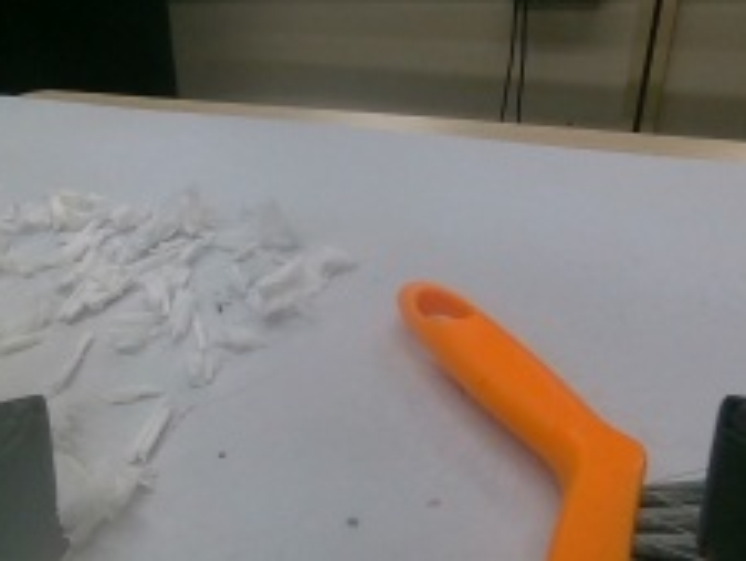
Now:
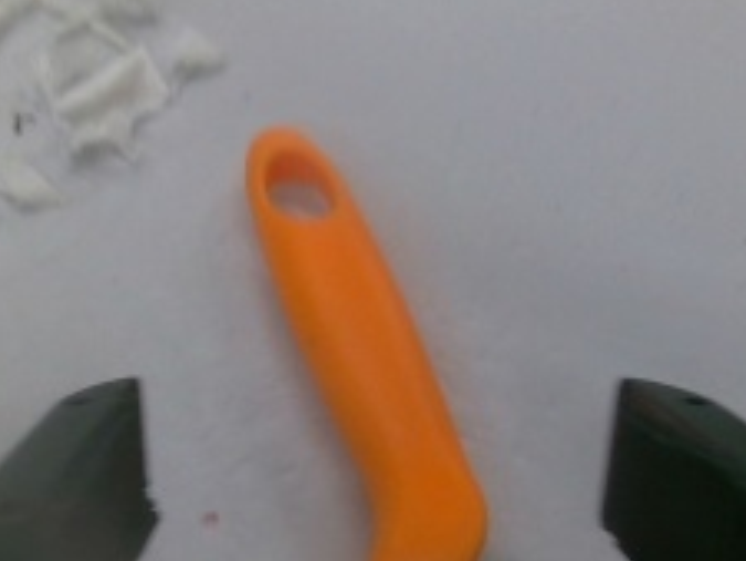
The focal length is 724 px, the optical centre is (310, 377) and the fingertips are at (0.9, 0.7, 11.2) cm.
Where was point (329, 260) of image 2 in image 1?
[477, 344]
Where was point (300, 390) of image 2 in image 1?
[474, 426]
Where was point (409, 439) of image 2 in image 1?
[570, 428]
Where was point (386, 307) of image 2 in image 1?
[526, 364]
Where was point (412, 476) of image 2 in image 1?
[580, 446]
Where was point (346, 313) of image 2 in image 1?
[500, 369]
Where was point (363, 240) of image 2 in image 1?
[495, 334]
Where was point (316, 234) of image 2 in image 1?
[461, 327]
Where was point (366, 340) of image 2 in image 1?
[519, 381]
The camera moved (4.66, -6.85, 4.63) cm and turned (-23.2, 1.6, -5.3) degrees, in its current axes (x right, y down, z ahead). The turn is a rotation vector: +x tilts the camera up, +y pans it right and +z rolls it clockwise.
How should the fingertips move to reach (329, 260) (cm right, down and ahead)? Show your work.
Same point in image 1: (477, 344)
Lens distortion: small
Without the rotation = (477, 344) rotated by (23.2, -1.6, 5.3) degrees = (489, 46)
Parallax in y = 46 - 260 = -214 px
Pixels from centre = 46 - 377 = -331 px
Depth = (focal length * move down - pixels from centre * move ahead) / parallax = (724 * (-6.85) - (-331) * 4.63) / (-214) = (-4959.4 - (-1532.53)) / (-214) = -3426.87 / (-214) = 16.0 cm
Right of the camera = (x - centre x) * depth / focal length = (329 - 310) * 16.0 / 724 = 0.4 cm
Down from the camera = (y - centre y) * depth / focal length = (260 - 377) * 16.0 / 724 = -2.6 cm
From the fingertips = (right, down, depth) - fingertips = (0.4, -2.6, 16.0) - (0.9, 0.7, 11.2) = (-0.5, -3.3, 4.8) cm
Between the fingers? no
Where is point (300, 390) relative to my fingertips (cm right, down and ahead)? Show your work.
Same point in image 1: (474, 426)
Lens distortion: small
Without the rotation = (474, 426) rotated by (23.2, -1.6, 5.3) degrees = (469, 139)
Parallax in y = 139 - 390 = -251 px
Pixels from centre = 139 - 377 = -238 px
Depth = (focal length * move down - pixels from centre * move ahead) / parallax = (724 * (-6.85) - (-238) * 4.63) / (-251) = (-4959.4 - (-1101.94)) / (-251) = -3857.46 / (-251) = 15.4 cm
Right of the camera = (x - centre x) * depth / focal length = (300 - 310) * 15.4 / 724 = -0.2 cm
Down from the camera = (y - centre y) * depth / focal length = (390 - 377) * 15.4 / 724 = 0.3 cm
From the fingertips = (right, down, depth) - fingertips = (-0.2, 0.3, 15.4) - (0.9, 0.7, 11.2) = (-1.1, -0.4, 4.2) cm
Between the fingers? no
